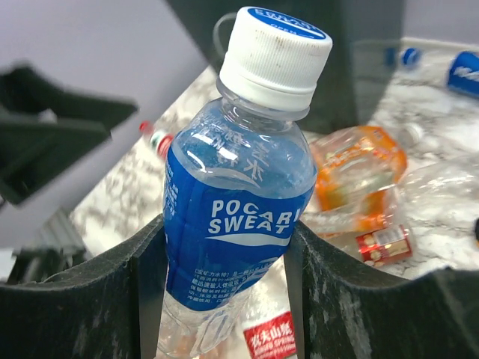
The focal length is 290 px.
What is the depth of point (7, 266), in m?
0.447
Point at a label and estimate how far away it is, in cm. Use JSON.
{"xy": [270, 340], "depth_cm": 34.3}
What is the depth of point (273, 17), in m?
0.084
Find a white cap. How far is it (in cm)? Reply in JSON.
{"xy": [278, 52], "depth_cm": 7.8}
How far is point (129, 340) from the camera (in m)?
0.083
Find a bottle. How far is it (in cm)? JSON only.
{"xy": [242, 172], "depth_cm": 8.9}
